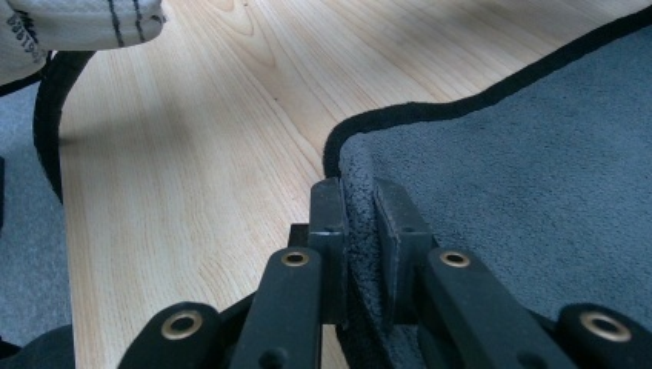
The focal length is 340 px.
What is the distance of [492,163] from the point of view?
127 millimetres

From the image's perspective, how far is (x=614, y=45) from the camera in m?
0.167

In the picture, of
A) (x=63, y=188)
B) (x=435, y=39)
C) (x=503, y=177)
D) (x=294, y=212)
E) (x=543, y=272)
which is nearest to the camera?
(x=543, y=272)

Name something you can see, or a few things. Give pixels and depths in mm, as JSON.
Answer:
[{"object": "cloth", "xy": [522, 168], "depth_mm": 122}]

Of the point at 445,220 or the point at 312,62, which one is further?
the point at 312,62

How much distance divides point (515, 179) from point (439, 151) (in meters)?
0.030

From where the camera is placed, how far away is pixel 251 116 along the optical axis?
0.179 m

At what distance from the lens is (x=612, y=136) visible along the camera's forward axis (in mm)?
126

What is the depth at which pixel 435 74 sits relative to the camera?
17.9 centimetres

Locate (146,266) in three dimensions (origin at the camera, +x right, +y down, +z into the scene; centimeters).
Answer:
(-7.4, 3.4, 13.8)

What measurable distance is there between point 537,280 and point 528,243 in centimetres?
1.1

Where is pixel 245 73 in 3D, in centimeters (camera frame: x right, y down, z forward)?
(-4.8, -6.7, 20.0)

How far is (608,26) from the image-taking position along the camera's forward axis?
173mm

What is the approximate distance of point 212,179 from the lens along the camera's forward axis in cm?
15.9

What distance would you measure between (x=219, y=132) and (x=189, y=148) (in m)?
0.017

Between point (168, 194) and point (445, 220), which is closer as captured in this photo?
point (445, 220)

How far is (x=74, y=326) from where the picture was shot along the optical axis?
128 mm

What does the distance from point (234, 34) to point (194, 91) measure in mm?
56
